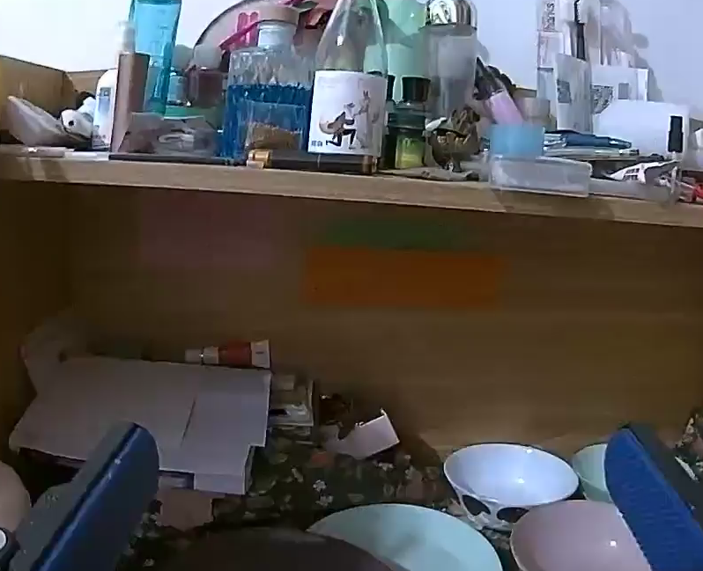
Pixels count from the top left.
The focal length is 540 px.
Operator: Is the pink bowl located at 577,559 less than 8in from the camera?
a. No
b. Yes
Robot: a. No
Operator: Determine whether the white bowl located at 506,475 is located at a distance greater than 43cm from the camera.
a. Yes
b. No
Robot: a. Yes
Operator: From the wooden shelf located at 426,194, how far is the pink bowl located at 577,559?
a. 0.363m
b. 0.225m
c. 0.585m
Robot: a. 0.363m
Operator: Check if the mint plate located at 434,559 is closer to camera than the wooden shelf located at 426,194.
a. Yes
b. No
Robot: b. No
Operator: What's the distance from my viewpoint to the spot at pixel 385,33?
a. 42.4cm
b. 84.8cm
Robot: a. 42.4cm
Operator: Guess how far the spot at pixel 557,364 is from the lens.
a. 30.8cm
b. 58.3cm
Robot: b. 58.3cm
